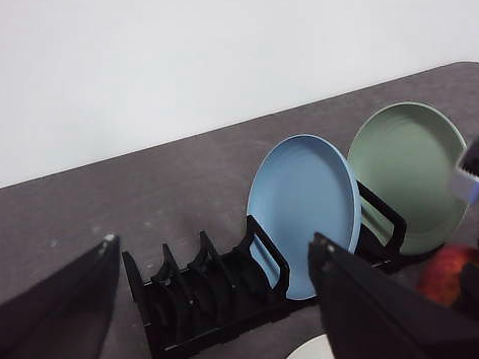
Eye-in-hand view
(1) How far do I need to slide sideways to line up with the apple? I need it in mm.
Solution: right by 195
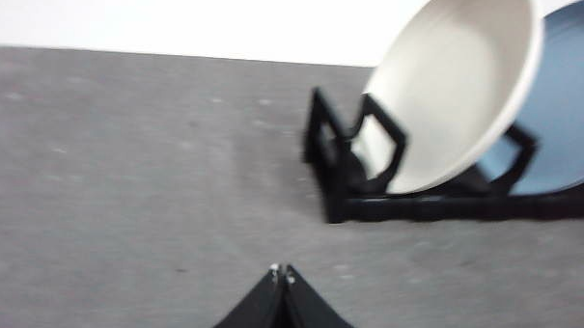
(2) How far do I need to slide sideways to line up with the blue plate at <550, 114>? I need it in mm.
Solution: right by 256
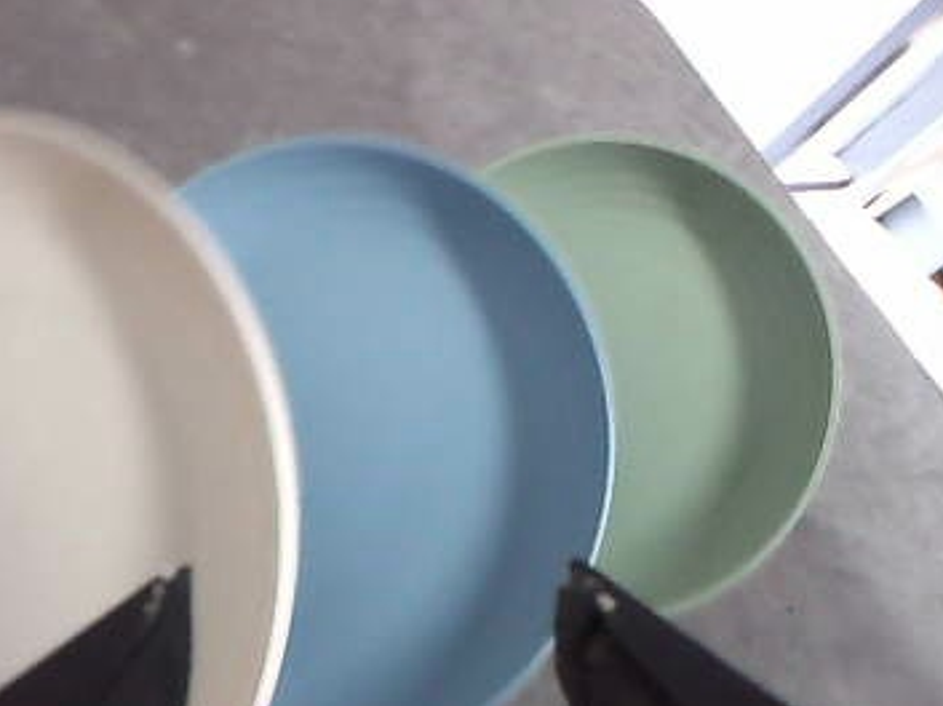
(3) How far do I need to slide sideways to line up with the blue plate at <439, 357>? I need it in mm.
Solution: right by 20
